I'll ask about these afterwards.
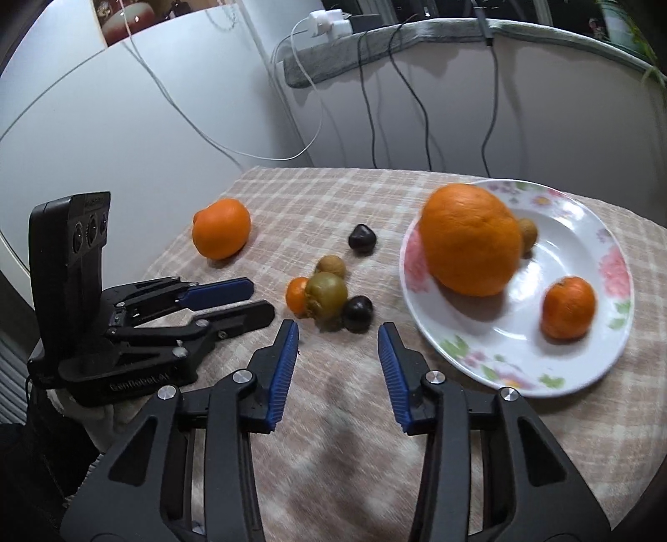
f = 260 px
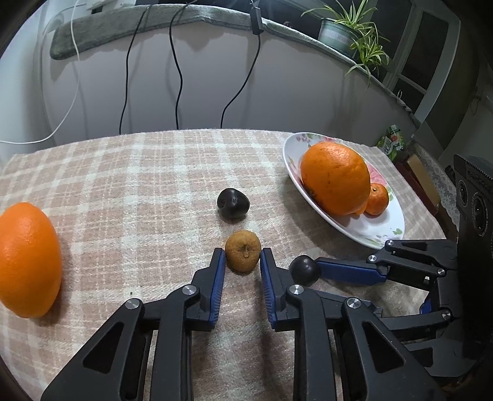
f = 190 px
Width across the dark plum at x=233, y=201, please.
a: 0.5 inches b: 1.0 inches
b
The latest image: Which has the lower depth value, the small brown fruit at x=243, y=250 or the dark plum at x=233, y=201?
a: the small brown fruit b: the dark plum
a
